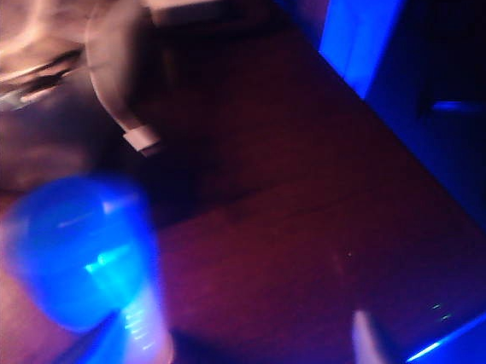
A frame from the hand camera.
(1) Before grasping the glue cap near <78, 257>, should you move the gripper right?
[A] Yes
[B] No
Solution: B
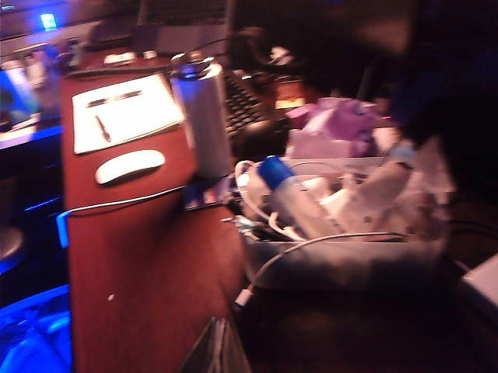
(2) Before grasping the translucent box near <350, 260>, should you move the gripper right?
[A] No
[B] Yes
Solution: B
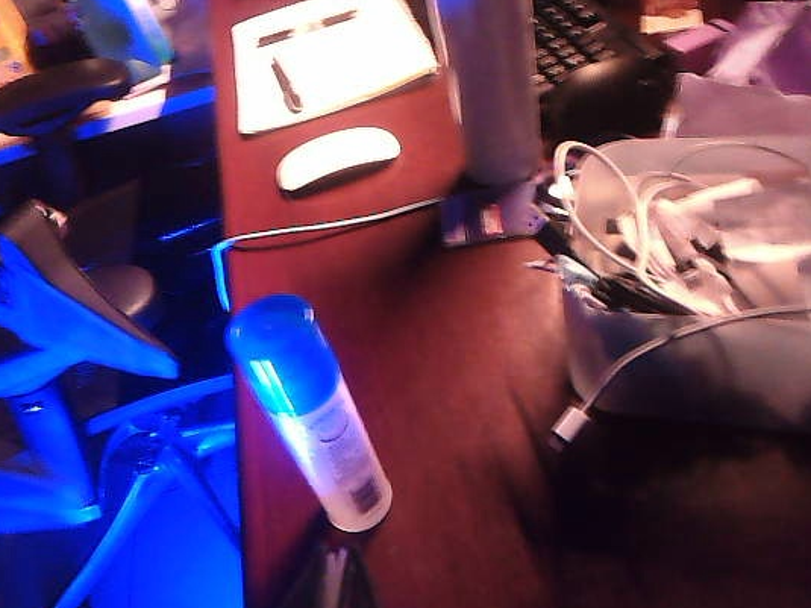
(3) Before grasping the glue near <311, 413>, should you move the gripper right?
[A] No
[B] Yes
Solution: A
